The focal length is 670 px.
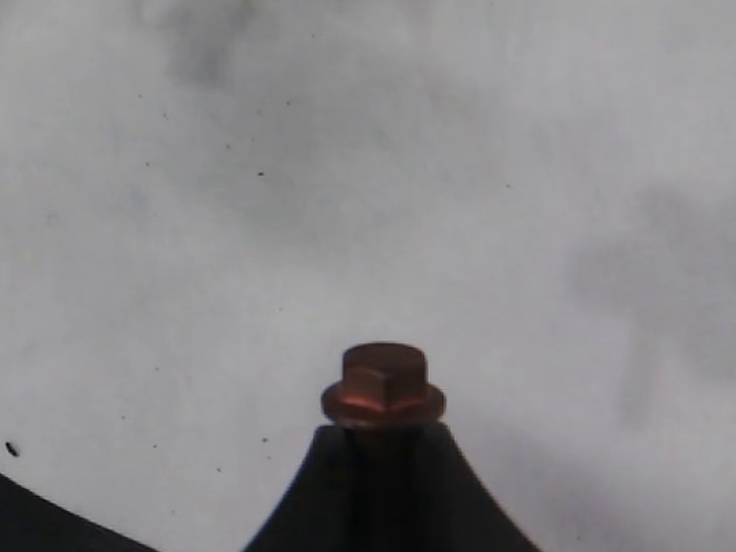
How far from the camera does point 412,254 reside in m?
0.260

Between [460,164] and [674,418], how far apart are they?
0.119 meters

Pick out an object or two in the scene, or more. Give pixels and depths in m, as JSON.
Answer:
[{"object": "bolt", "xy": [383, 385], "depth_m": 0.093}]

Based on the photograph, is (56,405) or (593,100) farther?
(56,405)

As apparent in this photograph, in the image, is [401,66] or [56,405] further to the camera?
[56,405]

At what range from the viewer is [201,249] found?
0.284 m

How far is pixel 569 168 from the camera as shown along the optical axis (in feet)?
0.803

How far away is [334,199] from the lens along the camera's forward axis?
26.8cm

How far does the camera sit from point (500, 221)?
251 millimetres

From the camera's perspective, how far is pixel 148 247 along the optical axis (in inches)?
11.43

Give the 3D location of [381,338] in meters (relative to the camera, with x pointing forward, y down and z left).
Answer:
(0.264, 0.025, -0.005)

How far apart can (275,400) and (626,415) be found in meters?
0.135

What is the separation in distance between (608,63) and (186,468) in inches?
9.10

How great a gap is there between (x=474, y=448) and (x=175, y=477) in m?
0.128

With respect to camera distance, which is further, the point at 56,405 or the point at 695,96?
the point at 56,405

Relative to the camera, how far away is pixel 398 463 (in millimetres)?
97

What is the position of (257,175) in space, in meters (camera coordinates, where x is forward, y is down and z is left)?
(0.277, -0.041, 0.045)

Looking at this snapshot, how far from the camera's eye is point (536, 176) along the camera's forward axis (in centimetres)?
24.8
